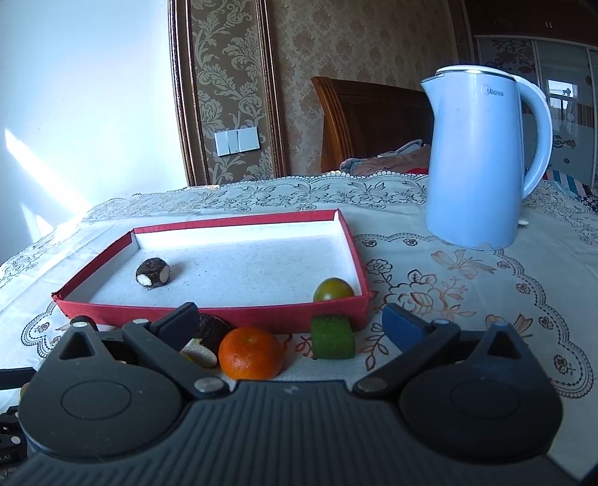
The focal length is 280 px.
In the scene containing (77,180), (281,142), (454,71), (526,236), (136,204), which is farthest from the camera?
(281,142)

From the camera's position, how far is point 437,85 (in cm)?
28.0

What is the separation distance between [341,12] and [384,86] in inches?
20.04

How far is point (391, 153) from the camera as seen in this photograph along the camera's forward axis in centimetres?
136.1

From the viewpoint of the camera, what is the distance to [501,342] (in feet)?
0.215

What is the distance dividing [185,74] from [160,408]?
1031 mm

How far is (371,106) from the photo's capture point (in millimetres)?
1301

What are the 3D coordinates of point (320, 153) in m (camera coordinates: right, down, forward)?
(0.147, -0.404, 1.308)

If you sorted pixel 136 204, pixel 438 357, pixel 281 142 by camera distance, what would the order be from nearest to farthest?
pixel 438 357 < pixel 136 204 < pixel 281 142

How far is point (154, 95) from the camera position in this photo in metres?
0.806

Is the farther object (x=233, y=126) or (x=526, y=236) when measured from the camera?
(x=233, y=126)

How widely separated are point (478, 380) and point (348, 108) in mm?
1339

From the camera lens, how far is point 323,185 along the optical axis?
0.610 meters

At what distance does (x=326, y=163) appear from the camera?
1.280 metres

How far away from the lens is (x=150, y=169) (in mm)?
894

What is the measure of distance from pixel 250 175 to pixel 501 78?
3.145ft

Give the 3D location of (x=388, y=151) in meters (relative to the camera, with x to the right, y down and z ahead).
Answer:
(0.529, -0.459, 1.389)

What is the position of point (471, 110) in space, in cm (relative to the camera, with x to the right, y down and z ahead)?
(21.6, -15.1, 25.6)

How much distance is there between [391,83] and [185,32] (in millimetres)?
1274

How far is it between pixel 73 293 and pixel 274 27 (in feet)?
4.060

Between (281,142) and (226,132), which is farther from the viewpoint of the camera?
(281,142)

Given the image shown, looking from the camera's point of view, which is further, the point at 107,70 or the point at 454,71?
the point at 107,70

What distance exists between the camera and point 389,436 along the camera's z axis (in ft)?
0.129
